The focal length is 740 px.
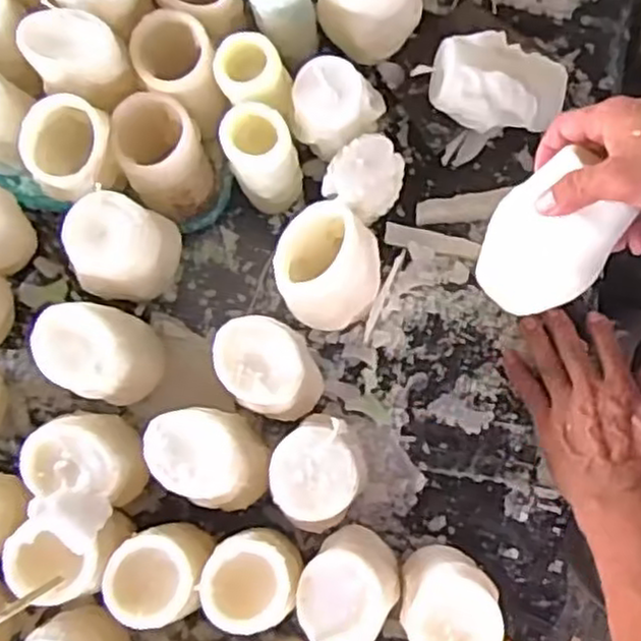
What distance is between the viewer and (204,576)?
492mm

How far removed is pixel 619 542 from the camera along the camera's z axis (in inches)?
17.95

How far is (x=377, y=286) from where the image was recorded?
1.965 ft

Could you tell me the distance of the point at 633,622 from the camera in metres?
0.401

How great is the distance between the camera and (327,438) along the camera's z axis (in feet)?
1.661

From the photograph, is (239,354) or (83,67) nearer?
(239,354)

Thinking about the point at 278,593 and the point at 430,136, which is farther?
the point at 430,136

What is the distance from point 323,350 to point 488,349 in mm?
139

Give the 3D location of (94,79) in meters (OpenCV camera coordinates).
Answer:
(-0.175, -0.187, 0.583)

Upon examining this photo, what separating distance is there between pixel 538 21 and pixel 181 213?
1.182ft

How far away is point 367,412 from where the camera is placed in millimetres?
607

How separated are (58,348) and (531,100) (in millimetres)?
413

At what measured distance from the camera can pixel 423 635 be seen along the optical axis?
1.553ft

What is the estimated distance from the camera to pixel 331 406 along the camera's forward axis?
0.610 meters

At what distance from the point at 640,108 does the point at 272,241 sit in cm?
31.3

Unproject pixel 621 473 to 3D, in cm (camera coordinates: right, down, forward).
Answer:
(20.9, 10.6, 50.1)

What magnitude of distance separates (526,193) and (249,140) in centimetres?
20.5

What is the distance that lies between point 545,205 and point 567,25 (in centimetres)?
26.0

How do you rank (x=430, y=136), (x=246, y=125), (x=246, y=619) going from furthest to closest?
(x=430, y=136), (x=246, y=125), (x=246, y=619)

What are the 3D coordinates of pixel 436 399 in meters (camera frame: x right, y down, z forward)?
(0.097, 0.065, 0.605)

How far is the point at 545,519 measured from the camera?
0.575m

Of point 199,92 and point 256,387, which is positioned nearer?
point 256,387

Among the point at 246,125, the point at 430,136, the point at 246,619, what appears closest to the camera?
the point at 246,619
